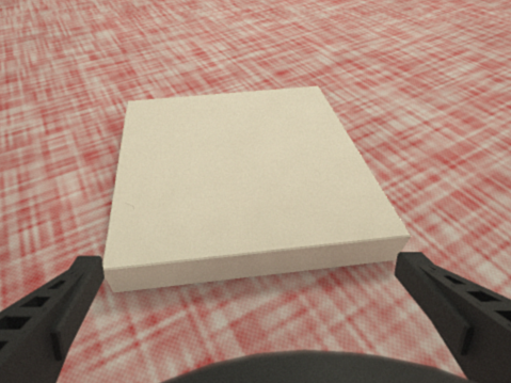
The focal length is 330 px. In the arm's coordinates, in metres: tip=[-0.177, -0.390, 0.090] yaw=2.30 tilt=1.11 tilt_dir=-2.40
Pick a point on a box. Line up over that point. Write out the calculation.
Box: pixel (241, 191)
Going straight down, the gripper lands at: (242, 346)
Offset right in the picture: about 0.003 m
Offset up in the picture: about 0.077 m
Picture right, in the arm's axes = (cos(yaw), sin(yaw)) = (cos(2.30), sin(2.30)) = (-0.666, 0.746)
Picture up, in the arm's axes = (-sin(yaw), cos(yaw)) = (-0.746, -0.666)
Move = offset right * picture right + offset up * picture up = 0.003 * (-0.666, 0.746) + 0.077 * (-0.746, -0.666) = (-0.059, -0.049) m
Target = tip + move = (-0.177, -0.390) + (-0.059, -0.049) = (-0.236, -0.439) m
Distance to move = sqrt((-0.059)^2 + (-0.049)^2) = 0.077 m
Already lined up (within 0.02 m)? 0.077 >= 0.02, so no
